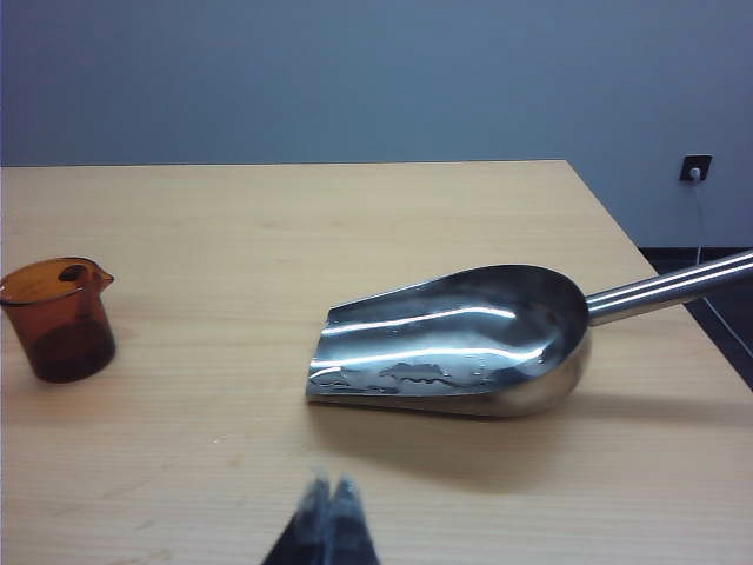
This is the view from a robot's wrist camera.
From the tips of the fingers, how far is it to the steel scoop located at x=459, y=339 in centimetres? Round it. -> 25
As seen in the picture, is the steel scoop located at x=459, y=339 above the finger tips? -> yes
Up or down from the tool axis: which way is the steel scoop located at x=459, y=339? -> down
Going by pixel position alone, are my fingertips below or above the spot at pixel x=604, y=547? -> above
